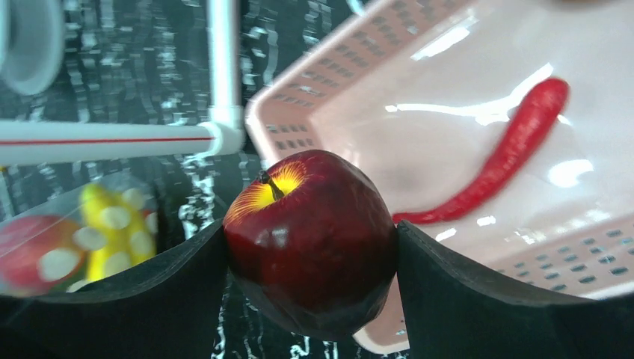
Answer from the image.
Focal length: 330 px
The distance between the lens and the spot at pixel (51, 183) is 21.0 in.
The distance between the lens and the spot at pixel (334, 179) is 4.9 in.
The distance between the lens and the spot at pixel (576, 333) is 1.9 in.
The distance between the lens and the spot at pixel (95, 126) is 8.6 in.
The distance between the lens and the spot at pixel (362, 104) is 11.5 in.
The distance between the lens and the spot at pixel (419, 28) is 9.5 in.
